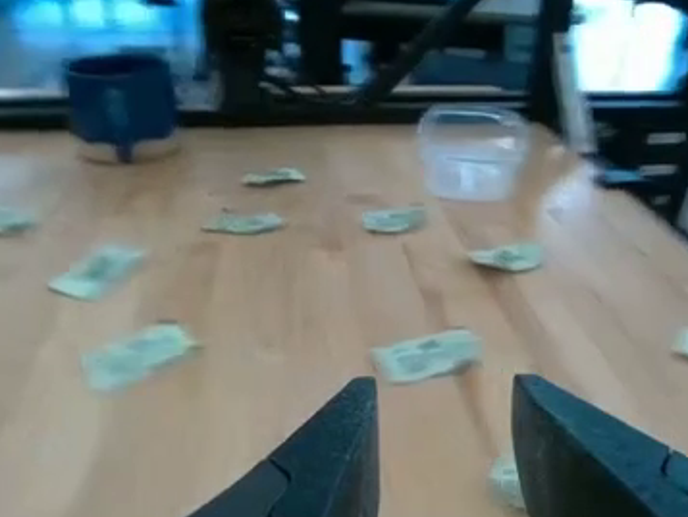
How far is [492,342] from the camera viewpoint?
373 mm

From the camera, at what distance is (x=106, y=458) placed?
296 millimetres

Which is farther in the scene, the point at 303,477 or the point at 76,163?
the point at 76,163

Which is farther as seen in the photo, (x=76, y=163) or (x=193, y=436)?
(x=76, y=163)

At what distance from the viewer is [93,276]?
0.44 meters

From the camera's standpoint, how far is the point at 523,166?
0.64 m

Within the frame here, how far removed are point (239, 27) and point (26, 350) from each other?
443mm

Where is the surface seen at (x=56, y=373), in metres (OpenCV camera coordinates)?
(-0.158, 0.064, 0.351)

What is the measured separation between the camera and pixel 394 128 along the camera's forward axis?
735 mm

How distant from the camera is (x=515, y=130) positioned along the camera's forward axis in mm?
650

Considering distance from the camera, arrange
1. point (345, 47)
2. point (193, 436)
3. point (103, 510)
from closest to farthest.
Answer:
point (103, 510), point (193, 436), point (345, 47)

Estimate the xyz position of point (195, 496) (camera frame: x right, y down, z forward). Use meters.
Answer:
(-0.065, 0.106, 0.276)

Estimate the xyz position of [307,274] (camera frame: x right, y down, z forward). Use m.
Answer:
(-0.025, 0.012, 0.444)

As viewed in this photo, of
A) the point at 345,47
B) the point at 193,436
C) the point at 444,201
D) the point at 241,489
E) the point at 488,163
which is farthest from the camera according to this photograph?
the point at 345,47

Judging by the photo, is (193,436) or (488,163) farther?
(488,163)

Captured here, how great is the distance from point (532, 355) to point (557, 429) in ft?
0.97

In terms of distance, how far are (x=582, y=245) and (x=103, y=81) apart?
44.1 centimetres

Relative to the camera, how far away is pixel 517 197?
565 mm

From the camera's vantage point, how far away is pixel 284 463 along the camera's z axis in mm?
73

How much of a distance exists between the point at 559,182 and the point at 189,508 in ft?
1.53

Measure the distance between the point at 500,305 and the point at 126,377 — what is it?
0.23m

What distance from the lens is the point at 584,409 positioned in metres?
0.09

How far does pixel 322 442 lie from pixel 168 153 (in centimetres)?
61.2
